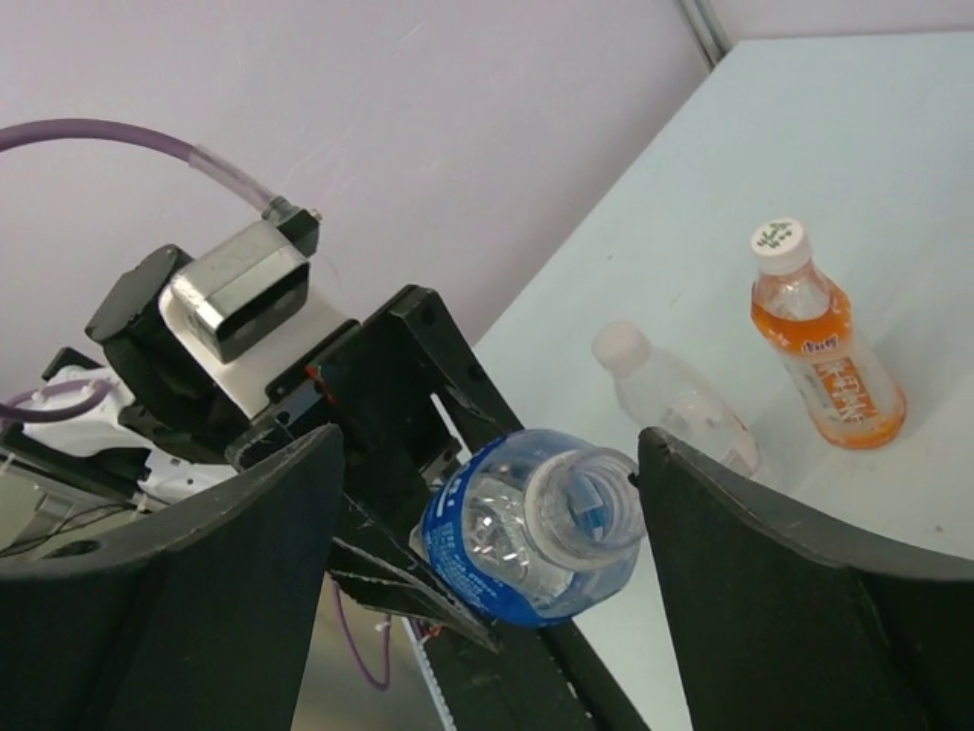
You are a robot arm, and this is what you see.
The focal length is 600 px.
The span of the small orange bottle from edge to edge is 45 mm.
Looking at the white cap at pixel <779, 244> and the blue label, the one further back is the white cap.
